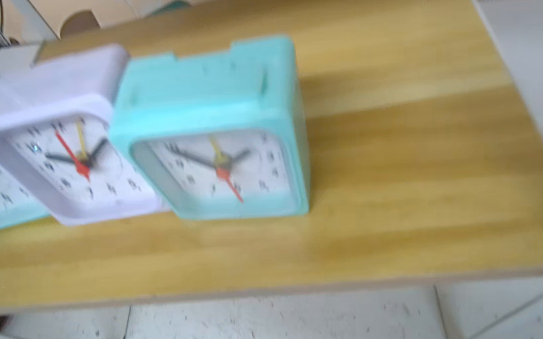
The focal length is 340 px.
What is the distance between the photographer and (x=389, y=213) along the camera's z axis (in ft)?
0.449

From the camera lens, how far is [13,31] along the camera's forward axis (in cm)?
62.9

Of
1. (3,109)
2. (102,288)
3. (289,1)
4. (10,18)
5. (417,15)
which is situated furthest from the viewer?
(10,18)

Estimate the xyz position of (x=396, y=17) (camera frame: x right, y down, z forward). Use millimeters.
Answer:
(69, -77, 203)

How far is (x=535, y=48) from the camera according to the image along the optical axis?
1.308ft

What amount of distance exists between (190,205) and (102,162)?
3.9cm

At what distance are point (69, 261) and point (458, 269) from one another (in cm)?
16.7

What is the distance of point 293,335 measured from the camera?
26.7 centimetres

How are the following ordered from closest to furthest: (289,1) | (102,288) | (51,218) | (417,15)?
1. (102,288)
2. (51,218)
3. (417,15)
4. (289,1)

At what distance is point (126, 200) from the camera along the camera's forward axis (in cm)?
15.2

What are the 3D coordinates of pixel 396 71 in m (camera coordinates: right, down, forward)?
(0.062, -0.044, 0.180)

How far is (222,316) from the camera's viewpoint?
0.285 meters

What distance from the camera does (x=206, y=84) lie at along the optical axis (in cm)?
10.9

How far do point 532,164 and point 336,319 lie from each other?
18.4 cm

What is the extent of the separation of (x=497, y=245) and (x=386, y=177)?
4.5cm

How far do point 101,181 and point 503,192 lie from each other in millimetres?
162

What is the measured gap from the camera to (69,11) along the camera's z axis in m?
0.580

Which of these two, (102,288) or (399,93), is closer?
(102,288)

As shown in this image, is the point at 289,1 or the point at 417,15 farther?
the point at 289,1

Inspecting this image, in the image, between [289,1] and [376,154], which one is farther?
[289,1]

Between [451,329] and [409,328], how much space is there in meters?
0.029

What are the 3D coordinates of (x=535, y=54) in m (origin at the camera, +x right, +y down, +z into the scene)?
(0.283, -0.112, 0.395)

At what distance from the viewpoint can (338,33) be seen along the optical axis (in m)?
0.206
